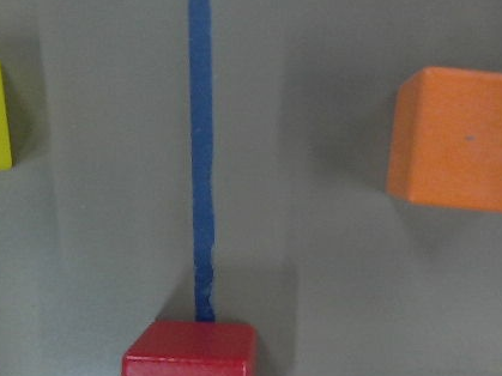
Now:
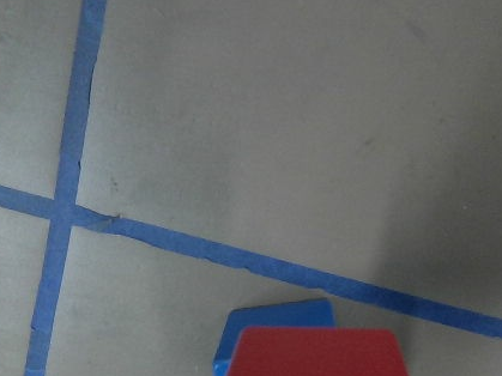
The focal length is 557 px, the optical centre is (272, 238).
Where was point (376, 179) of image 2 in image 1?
out of view
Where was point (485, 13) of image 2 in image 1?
out of view
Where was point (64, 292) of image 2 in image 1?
out of view
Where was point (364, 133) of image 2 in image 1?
out of view
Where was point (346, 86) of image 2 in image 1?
out of view
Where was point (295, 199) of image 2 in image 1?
out of view
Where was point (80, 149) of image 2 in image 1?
out of view
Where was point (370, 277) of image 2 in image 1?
out of view
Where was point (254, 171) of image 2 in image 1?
out of view
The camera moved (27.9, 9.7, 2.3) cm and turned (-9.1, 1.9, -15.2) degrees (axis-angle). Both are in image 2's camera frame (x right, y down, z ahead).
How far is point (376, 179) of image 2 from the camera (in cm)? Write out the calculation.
In image 1: out of view, so can't triangulate
Depth by eye: about 24.2 cm
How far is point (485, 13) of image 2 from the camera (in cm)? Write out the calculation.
In image 1: out of view, so can't triangulate
Depth by eye: about 22.1 cm
